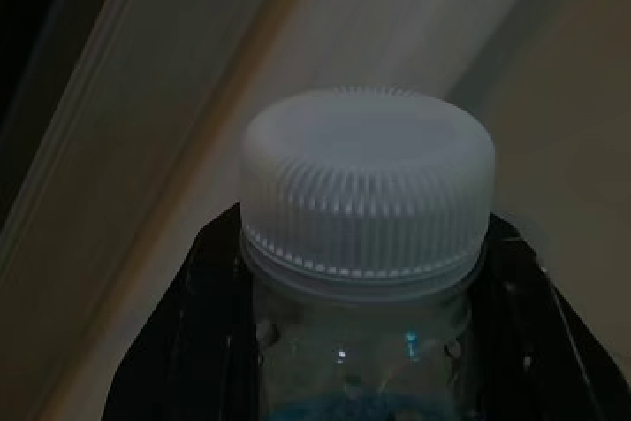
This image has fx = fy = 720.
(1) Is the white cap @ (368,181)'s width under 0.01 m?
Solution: No.
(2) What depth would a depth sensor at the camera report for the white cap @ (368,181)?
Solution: 0.069 m.
